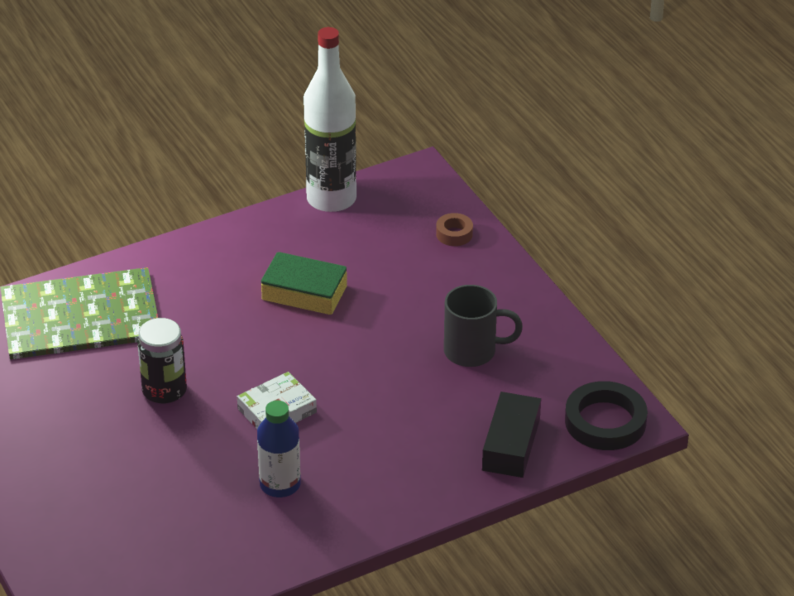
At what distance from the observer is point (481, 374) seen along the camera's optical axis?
330.2 centimetres

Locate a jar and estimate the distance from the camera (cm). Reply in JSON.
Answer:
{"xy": [162, 361], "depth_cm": 319.6}

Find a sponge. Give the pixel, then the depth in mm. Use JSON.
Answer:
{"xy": [303, 283], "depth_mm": 3390}

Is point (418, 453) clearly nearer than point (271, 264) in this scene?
Yes

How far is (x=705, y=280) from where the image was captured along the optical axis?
4.513 metres

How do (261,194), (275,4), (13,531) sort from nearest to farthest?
(13,531)
(261,194)
(275,4)

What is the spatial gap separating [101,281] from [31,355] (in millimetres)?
174

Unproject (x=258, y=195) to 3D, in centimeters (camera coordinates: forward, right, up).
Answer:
(470.3, -27.6, 20.4)

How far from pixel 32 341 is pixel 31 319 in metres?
0.046

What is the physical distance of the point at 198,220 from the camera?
4644mm

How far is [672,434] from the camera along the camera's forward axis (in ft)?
10.545

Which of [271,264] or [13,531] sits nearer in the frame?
[13,531]

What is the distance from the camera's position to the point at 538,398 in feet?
10.529

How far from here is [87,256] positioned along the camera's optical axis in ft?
14.964

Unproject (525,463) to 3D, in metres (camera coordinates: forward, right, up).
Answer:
(3.150, 0.172, -0.220)

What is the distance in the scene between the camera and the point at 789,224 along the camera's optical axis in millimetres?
4640

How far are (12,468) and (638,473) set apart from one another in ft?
4.413

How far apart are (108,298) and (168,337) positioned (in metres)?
0.244

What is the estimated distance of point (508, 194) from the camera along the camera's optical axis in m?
4.709
